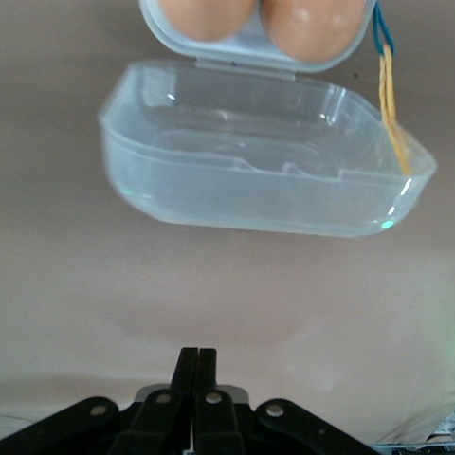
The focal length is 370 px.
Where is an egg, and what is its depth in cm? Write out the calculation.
Position in the image: (312, 30)
Endpoints: (266, 31), (358, 31)
Apparent size = 358 - 266 = 92 px
Physical size ≈ 3.8 cm
Distance from the camera = focal length · physical size / apparent size = 370 · 3.8 / 92 = 15.3 cm
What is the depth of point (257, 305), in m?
0.364
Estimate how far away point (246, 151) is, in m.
0.214
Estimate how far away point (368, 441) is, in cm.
69.1
